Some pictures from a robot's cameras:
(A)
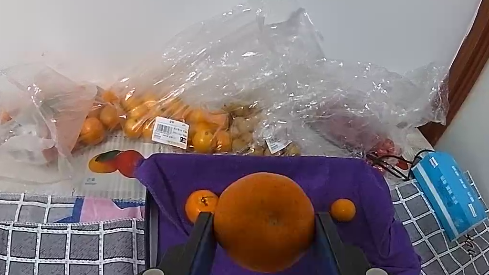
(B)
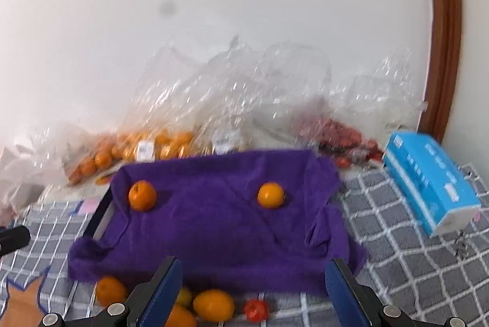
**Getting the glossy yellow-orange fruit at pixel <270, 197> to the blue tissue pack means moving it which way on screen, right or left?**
right

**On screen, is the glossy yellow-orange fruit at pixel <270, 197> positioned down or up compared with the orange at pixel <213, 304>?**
up

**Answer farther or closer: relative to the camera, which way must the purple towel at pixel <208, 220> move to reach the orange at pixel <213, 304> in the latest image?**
closer

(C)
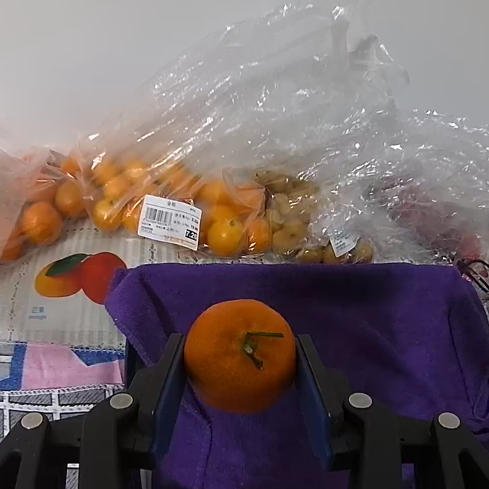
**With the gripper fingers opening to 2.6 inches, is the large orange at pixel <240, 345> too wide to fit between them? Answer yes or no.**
No.

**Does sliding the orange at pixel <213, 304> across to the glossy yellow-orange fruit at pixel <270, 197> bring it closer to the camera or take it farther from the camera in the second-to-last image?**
farther

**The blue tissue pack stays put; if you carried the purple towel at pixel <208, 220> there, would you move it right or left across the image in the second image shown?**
right

